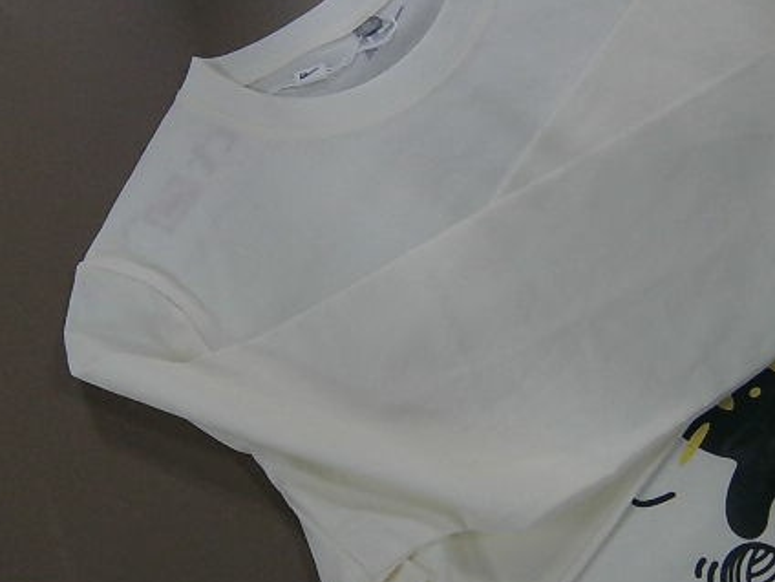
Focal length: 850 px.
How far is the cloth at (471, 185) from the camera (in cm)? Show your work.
Actual size ~ 29.6 cm
Endpoints: (295, 23), (708, 404)
Apparent size = sqrt((708 - 295)**2 + (404 - 23)**2) = 562 px
Distance from the camera = focal length * actual size / apparent size = 850 * 29.6 / 562 = 44.8 cm
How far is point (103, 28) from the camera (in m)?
0.49
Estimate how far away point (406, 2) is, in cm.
47.2
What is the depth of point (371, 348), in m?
0.41
